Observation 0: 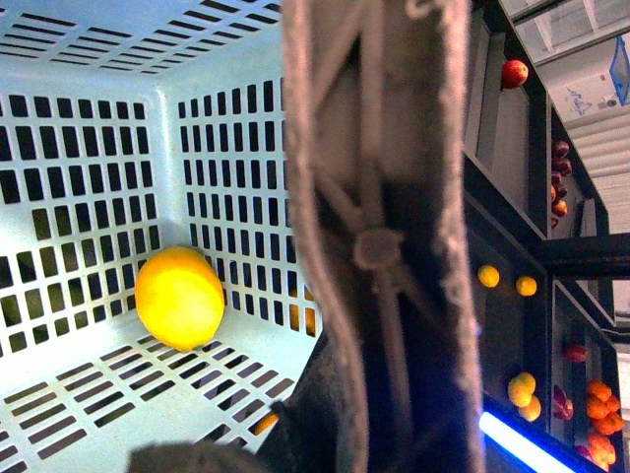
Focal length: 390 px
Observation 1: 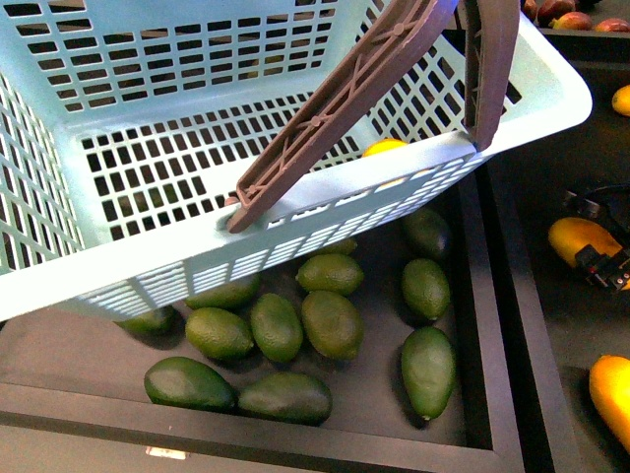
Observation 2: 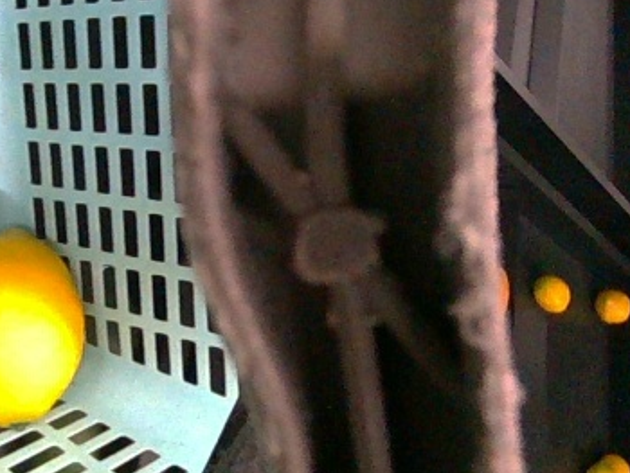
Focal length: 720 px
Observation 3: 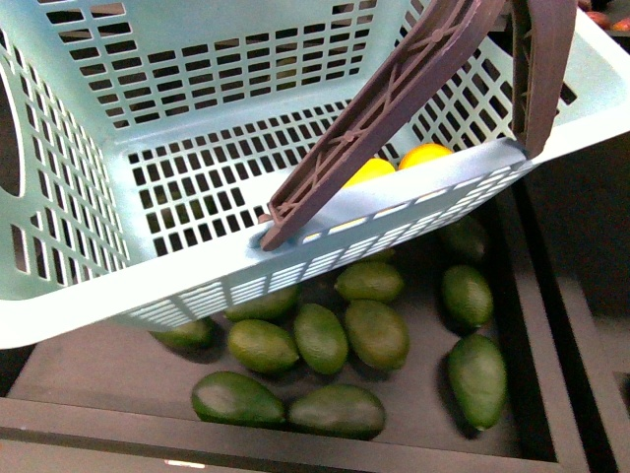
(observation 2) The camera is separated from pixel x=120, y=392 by 312 millimetres.
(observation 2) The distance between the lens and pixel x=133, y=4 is 257 millimetres.
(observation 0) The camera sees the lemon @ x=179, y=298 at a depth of 291 millimetres.
